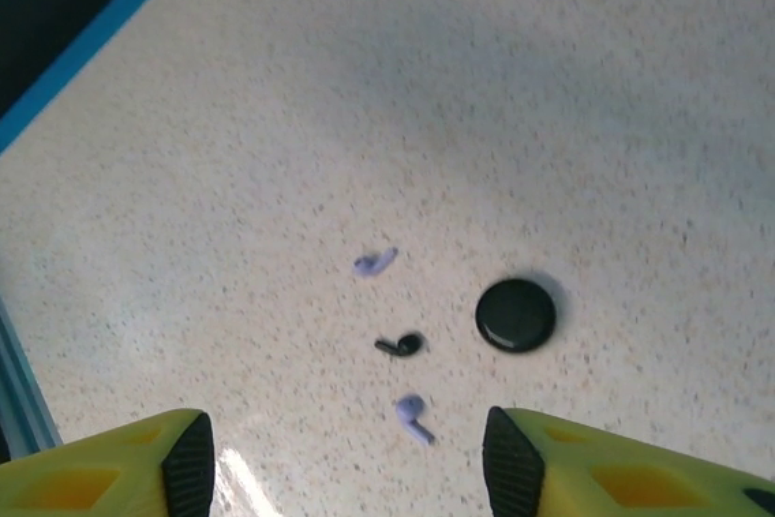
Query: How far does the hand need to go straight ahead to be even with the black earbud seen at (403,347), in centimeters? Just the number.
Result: 22.3
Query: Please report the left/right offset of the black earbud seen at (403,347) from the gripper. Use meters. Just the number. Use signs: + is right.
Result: +0.040
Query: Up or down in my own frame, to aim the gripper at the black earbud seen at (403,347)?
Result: down
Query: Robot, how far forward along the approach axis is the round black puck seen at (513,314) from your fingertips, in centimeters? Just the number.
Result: 20.8
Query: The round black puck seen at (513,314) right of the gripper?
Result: yes
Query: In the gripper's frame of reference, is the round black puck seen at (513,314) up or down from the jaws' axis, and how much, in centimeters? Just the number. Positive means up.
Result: -11.8
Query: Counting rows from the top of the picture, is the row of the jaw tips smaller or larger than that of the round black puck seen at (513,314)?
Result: larger
